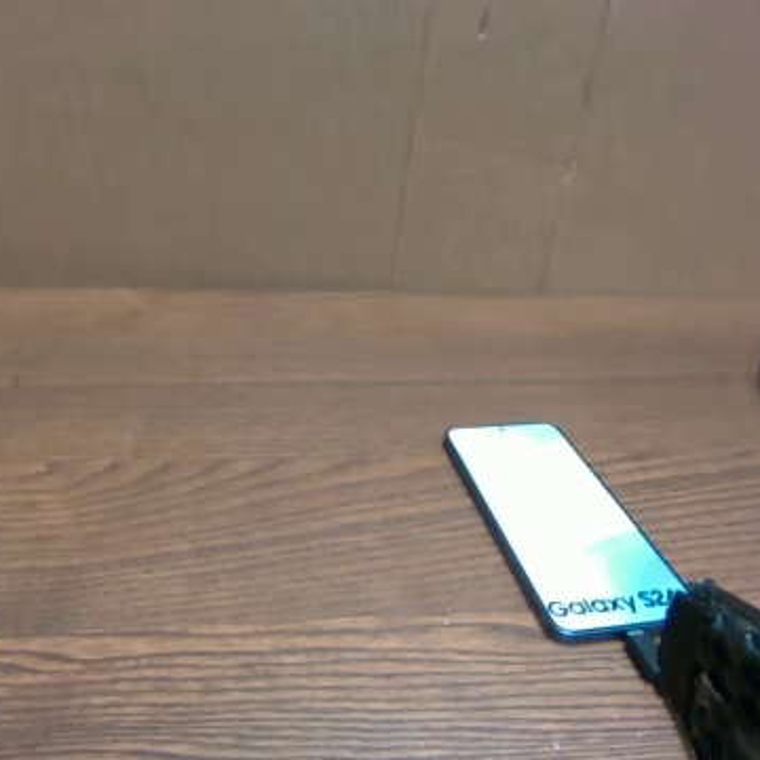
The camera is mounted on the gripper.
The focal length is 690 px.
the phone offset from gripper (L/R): 13.6cm right
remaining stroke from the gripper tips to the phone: 18.0cm
